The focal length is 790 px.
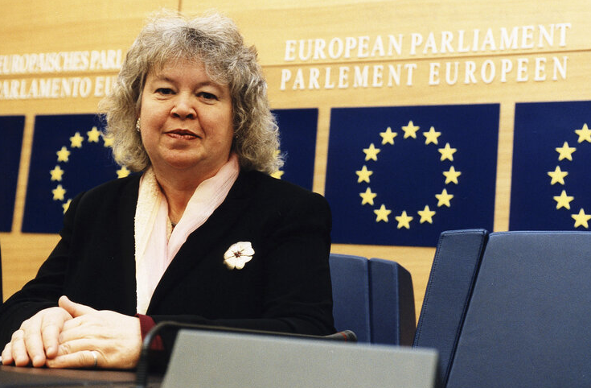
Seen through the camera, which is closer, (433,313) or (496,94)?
(433,313)

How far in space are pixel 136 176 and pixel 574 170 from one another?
1587mm

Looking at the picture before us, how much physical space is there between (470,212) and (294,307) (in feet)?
4.91

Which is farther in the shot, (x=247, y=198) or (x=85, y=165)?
(x=85, y=165)

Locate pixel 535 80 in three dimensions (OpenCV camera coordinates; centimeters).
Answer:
(88, -42, 288)

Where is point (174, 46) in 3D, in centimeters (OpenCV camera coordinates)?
(-28, -34, 180)

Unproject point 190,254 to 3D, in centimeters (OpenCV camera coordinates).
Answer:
(-22, 13, 164)

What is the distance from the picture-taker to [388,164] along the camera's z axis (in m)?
3.00

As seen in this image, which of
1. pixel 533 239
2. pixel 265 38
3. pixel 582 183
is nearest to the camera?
pixel 533 239

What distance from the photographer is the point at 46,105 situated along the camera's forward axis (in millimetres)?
3538

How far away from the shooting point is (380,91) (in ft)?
10.1

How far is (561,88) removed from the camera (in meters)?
2.85

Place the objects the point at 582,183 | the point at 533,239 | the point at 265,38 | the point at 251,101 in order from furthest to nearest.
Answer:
the point at 265,38 > the point at 582,183 > the point at 251,101 > the point at 533,239

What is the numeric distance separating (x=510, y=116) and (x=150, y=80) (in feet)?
5.02

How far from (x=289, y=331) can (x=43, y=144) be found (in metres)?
2.37

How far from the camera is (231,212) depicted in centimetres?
171

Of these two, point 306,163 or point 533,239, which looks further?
point 306,163

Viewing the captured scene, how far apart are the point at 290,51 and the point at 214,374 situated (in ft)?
8.70

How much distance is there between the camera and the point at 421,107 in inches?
119

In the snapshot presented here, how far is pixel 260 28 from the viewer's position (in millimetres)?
3317

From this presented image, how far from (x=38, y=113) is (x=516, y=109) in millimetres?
2069

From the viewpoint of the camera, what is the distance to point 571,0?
2.89m

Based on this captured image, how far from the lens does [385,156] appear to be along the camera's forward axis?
301cm
